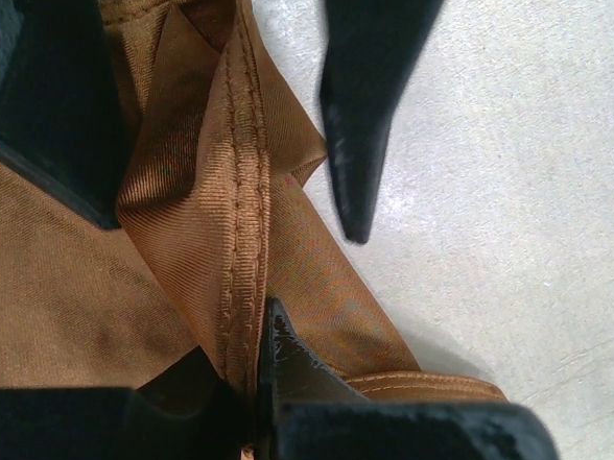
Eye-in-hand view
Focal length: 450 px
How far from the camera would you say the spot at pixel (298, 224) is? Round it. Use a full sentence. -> Relative to the camera, the spot at pixel (298, 224) sits at a depth of 14 centimeters.
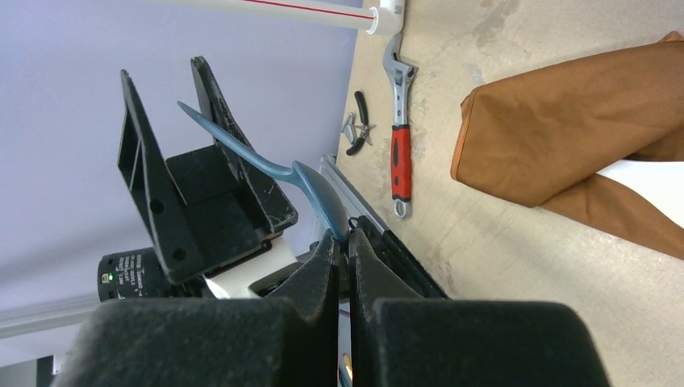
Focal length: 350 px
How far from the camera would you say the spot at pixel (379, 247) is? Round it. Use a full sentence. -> Relative to the camera, the spot at pixel (379, 247) sits at a depth of 56 centimeters.
